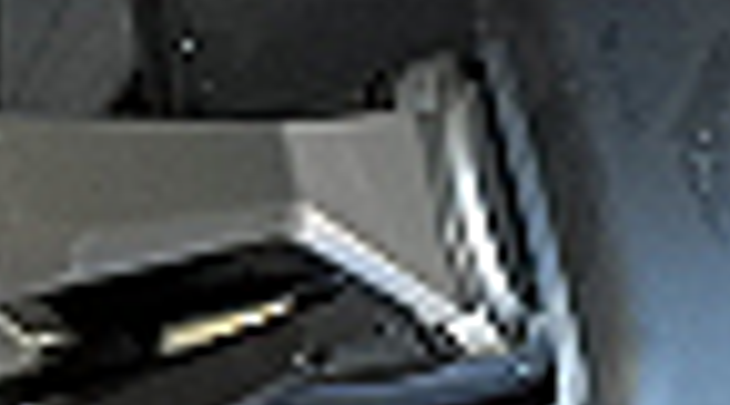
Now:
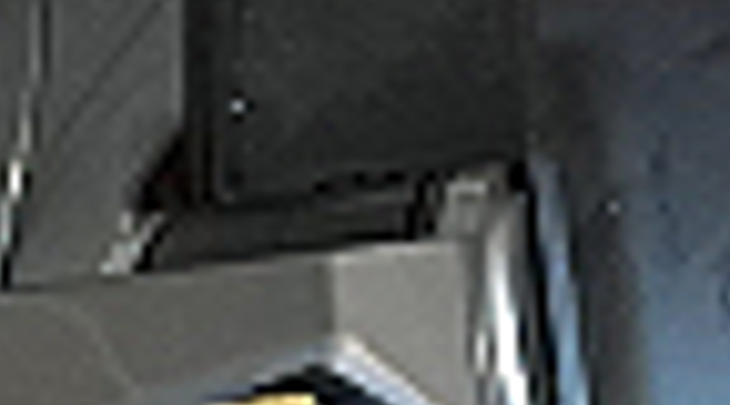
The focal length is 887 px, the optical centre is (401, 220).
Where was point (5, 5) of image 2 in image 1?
out of view
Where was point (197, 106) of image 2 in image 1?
[149, 51]
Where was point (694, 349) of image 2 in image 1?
[661, 215]
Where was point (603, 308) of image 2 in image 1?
[568, 188]
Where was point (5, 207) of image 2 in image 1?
out of view
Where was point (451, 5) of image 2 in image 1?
out of view
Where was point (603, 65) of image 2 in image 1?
out of view
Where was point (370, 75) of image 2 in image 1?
out of view
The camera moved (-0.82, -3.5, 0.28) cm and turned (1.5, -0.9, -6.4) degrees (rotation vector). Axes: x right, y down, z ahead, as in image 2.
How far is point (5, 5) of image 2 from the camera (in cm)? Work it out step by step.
Same point in image 1: out of view, so can't triangulate
Estimated depth ~ 53.3 cm
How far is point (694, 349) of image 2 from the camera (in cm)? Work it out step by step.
Same point in image 1: (661, 215)
Lens distortion: small
Without the rotation = (661, 215) rotated by (-1.5, 0.9, 6.4) degrees = (674, 268)
Shift in y = 268 - 349 = -81 px
Pixels from centre = 268 - 220 = 48 px
Depth = (focal length * move down - pixels from centre * move ahead) / shift = (887 * (-3.5) - 48 * 0.28) / (-81) = (-3104.5 - 13.44) / (-81) = -3117.94 / (-81) = 38.5 cm
